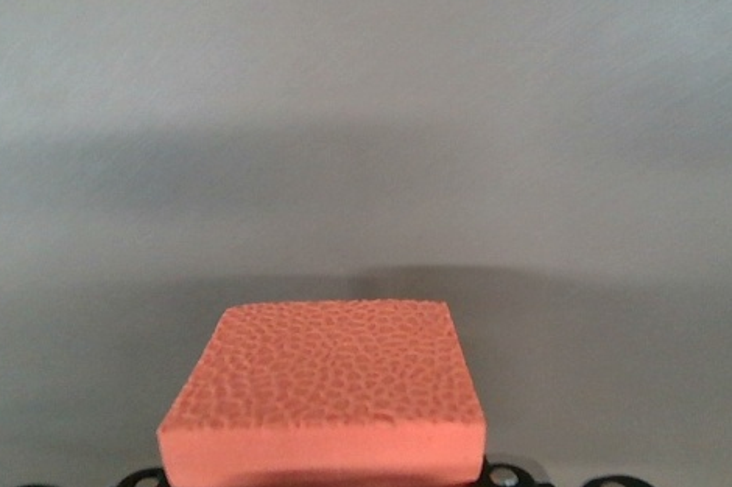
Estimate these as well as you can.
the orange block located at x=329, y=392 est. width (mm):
59
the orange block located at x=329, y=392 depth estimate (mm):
120
